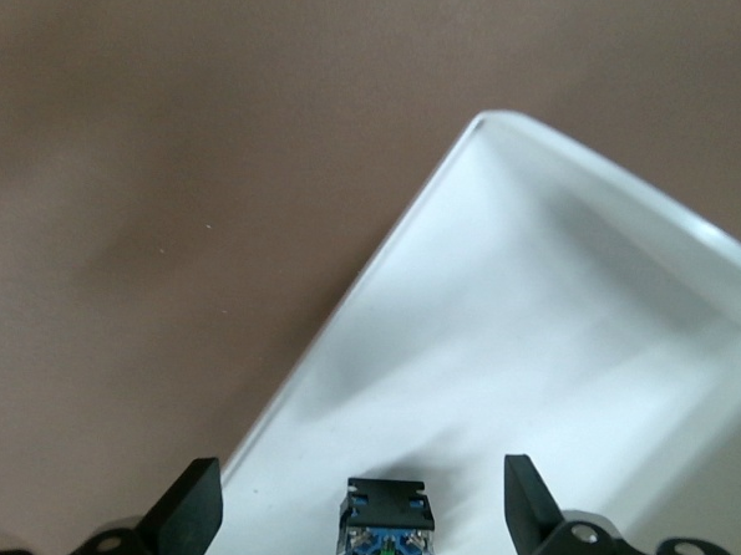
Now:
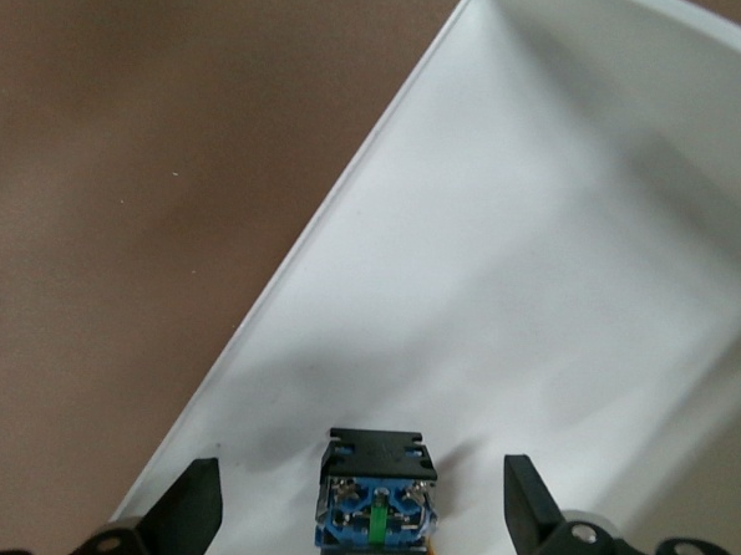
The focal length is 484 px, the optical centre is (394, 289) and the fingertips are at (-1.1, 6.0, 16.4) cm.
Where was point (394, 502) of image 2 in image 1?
[399, 546]
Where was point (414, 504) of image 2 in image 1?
[415, 548]
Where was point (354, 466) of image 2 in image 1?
[367, 517]
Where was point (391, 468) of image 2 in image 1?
[397, 519]
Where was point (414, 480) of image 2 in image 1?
[416, 530]
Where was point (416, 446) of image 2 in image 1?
[419, 496]
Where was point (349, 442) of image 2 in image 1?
[363, 492]
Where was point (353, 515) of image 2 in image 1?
out of view
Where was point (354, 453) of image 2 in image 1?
[367, 503]
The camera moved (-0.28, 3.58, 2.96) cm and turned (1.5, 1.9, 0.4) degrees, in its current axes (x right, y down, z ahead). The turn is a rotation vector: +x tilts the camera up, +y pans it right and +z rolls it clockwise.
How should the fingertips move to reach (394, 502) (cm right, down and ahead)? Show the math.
In image 1: (399, 546)
Lens distortion: small
With the camera's turn undone = (399, 546) rotated by (-1.5, -1.9, -0.4) degrees = (385, 563)
Disparity in y = 563 - 502 = 61 px
Pixels from centre = 563 - 289 = 274 px
Depth = (focal length * move down - pixels from centre * move ahead) / disparity = (484 * 3.58 - 274 * 2.96) / 61 = (1732.72 - 811.04) / 61 = 921.68 / 61 = 15.1 cm
Right of the camera = (x - centre x) * depth / focal length = (394 - 394) * 15.1 / 484 = 0.0 cm
Down from the camera = (y - centre y) * depth / focal length = (502 - 289) * 15.1 / 484 = 6.6 cm
Offset = (right, down, depth) - fingertips = (0.0, 6.6, 15.1) - (-1.1, 6.0, 16.4) = (1.1, 0.6, -1.3) cm
Between the fingers? yes
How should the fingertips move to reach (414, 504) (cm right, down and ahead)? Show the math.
In image 1: (415, 548)
Lens distortion: small
With the camera's turn undone = (415, 548) rotated by (-1.5, -1.9, -0.4) degrees = (401, 564)
Disparity in y = 564 - 504 = 60 px
Pixels from centre = 564 - 289 = 275 px
Depth = (focal length * move down - pixels from centre * move ahead) / disparity = (484 * 3.58 - 275 * 2.96) / 60 = (1732.72 - 814) / 60 = 918.72 / 60 = 15.3 cm
Right of the camera = (x - centre x) * depth / focal length = (414 - 394) * 15.3 / 484 = 0.6 cm
Down from the camera = (y - centre y) * depth / focal length = (504 - 289) * 15.3 / 484 = 6.8 cm
Offset = (right, down, depth) - fingertips = (0.6, 6.8, 15.3) - (-1.1, 6.0, 16.4) = (1.7, 0.8, -1.1) cm
Between the fingers? yes
